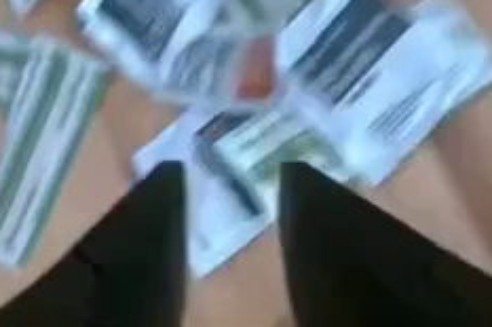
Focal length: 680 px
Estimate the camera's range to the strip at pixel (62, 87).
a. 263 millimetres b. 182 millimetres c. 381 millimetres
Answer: a. 263 millimetres
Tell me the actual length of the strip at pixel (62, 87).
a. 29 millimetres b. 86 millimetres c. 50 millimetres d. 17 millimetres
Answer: b. 86 millimetres
